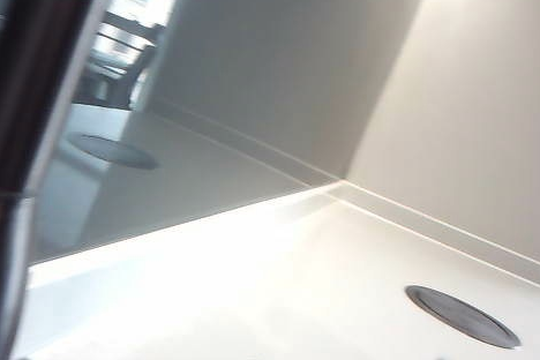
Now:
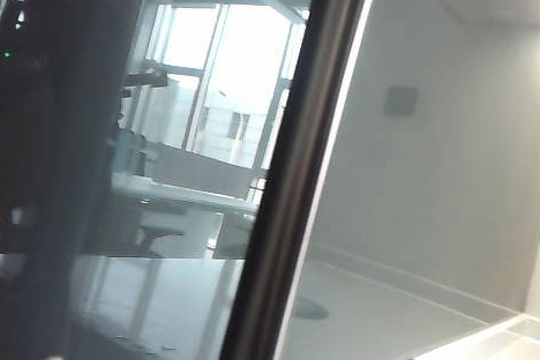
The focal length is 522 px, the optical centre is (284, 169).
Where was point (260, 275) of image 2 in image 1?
[18, 61]
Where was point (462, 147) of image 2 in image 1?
[317, 3]
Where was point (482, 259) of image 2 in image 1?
[317, 124]
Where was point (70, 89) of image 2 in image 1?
out of view
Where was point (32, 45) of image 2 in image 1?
out of view
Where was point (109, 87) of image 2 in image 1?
out of view
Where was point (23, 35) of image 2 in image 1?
out of view
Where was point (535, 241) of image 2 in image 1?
[367, 116]
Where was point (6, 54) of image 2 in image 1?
out of view
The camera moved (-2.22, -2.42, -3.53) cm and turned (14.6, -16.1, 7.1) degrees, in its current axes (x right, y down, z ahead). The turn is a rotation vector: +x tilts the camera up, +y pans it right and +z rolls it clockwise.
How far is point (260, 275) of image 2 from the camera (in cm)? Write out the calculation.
In image 1: (18, 61)
Lens distortion: small
Corrected for the turn = (18, 61) rotated by (-14.6, 16.1, -7.1) degrees = (184, 221)
Disparity in x = 184 - 260 = -76 px
Pixels from centre = 184 - 284 = -100 px
Depth = (focal length * move right - pixels from centre * move ahead) / disparity = (522 * (-2.22) - (-100) * (-3.53)) / (-76) = (-1158.84 - 353) / (-76) = -1511.84 / (-76) = 19.9 cm
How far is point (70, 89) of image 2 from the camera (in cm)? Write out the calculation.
In image 1: out of view, so can't triangulate
Depth ~ 22.1 cm
